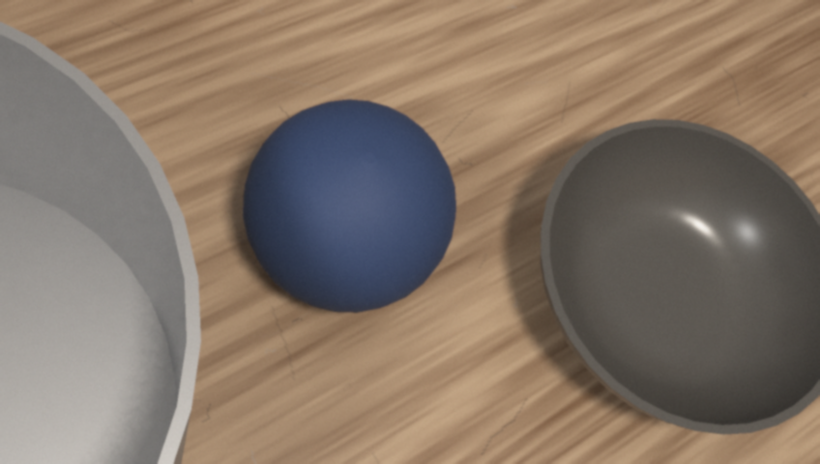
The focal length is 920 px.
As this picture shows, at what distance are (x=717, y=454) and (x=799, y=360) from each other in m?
0.043

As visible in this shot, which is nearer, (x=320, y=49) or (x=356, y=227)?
(x=356, y=227)

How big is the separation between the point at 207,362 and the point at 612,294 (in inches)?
5.68

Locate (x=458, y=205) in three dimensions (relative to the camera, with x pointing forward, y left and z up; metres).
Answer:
(0.335, -0.018, 0.010)

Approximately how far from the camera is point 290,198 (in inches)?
10.17

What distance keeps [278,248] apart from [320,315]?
0.162 ft

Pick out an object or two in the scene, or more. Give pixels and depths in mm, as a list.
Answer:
- bowl [687, 275]: 341 mm

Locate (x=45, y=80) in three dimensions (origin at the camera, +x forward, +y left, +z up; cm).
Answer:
(22.5, 9.0, 3.7)

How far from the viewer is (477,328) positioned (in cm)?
31.8

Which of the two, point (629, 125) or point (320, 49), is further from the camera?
point (320, 49)

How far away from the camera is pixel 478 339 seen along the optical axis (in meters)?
0.317

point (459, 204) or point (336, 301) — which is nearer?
point (336, 301)

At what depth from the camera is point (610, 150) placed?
0.328 m

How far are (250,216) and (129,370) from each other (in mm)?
63

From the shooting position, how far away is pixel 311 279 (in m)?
0.265

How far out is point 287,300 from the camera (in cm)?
30.7

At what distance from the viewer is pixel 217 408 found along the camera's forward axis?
0.944 ft

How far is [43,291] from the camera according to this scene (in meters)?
0.286
